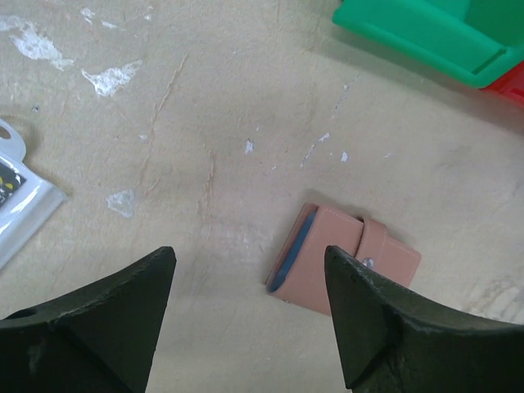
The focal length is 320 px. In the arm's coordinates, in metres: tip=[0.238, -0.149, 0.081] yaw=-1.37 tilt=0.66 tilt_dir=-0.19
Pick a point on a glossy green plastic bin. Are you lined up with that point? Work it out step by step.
Glossy green plastic bin: pixel (470, 38)
Where the gripper would land, going straight down: (222, 214)
Offset right in the image ≈ 0.141 m
Offset up in the image ≈ 0.109 m
Image right, in the arm's axes = (cos(yaw), sin(yaw)) = (cos(-1.37), sin(-1.37)) = (0.199, -0.980)
Image up, in the arm's axes = (-sin(yaw), cos(yaw)) = (0.980, 0.199)
Move = offset right × image right + offset up × image up = 0.141 × (0.199, -0.980) + 0.109 × (0.980, 0.199) = (0.135, -0.116) m
Goal = tip + move = (0.238, -0.149) + (0.135, -0.116) = (0.373, -0.265) m
Length of the move = √(0.135² + (-0.116)²) = 0.178 m
Lined up (within 0.02 m)? 0.178 ≥ 0.02, so no
